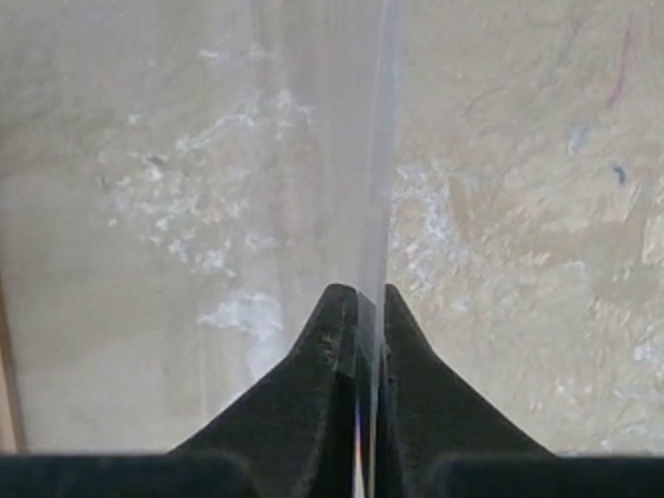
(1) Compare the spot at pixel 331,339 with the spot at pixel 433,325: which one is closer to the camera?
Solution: the spot at pixel 331,339
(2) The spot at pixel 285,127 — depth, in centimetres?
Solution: about 29.8cm
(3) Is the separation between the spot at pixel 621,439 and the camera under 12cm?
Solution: nope
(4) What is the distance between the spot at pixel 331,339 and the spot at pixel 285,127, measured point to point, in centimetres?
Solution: about 19.3cm
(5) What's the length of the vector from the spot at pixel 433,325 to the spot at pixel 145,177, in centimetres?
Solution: about 11.7cm
